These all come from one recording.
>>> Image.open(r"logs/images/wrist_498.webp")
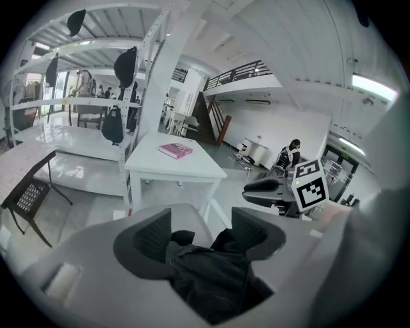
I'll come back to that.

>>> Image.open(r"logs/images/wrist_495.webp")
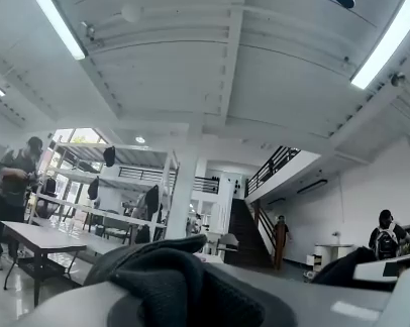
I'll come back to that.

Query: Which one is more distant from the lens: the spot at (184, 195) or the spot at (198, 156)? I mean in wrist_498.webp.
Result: spot at (184, 195)
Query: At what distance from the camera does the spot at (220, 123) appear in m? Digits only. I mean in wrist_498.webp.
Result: 4.12
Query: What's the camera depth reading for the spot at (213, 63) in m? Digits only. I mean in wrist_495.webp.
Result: 1.77
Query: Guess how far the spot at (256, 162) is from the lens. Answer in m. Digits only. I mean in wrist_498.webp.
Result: 3.24
